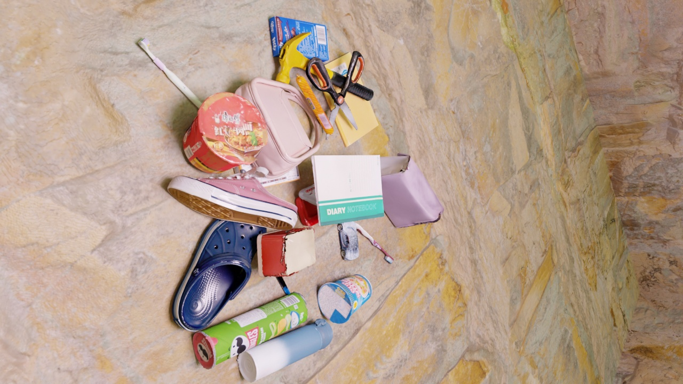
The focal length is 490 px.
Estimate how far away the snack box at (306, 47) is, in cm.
113.1
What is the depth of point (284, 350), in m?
1.00
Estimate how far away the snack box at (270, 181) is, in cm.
104.3
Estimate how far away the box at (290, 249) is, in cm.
99.9
